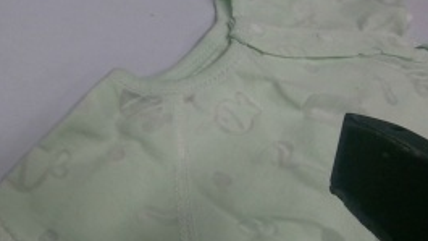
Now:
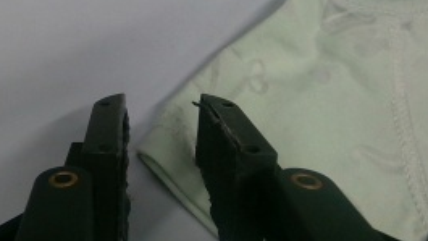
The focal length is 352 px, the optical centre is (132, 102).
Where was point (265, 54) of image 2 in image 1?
[71, 144]
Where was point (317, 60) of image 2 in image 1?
[117, 141]
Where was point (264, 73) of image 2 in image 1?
[70, 160]
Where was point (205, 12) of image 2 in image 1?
[28, 115]
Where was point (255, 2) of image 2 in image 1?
[72, 99]
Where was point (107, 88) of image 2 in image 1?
out of view
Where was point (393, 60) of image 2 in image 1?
[175, 130]
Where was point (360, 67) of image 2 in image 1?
[147, 141]
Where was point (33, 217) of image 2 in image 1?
on the gripper
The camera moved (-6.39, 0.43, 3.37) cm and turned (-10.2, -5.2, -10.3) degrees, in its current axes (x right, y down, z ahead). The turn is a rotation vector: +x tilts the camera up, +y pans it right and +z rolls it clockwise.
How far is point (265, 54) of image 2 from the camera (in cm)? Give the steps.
Same point in image 1: (71, 144)
Lens distortion: small
With the camera's turn undone = (71, 144) rotated by (10.2, 5.2, 10.3) degrees = (103, 73)
Parallax in x = 103 − 265 = -162 px
Pixels from centre = 103 − 132 = -29 px
Depth = (focal length × move right − pixels from centre × move ahead) ÷ parallax = (352 × (-6.39) − (-29) × 3.37) ÷ (-162) = (-2249.28 − (-97.73)) ÷ (-162) = -2151.55 ÷ (-162) = 13.3 cm
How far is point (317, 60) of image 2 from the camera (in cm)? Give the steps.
Same point in image 1: (117, 141)
Lens distortion: small
With the camera's turn undone = (117, 141) rotated by (10.2, 5.2, 10.3) degrees = (148, 78)
Parallax in x = 148 − 317 = -169 px
Pixels from centre = 148 − 132 = 16 px
Depth = (focal length × move right − pixels from centre × move ahead) ÷ parallax = (352 × (-6.39) − 16 × 3.37) ÷ (-169) = (-2249.28 − 53.92) ÷ (-169) = -2303.2 ÷ (-169) = 13.6 cm
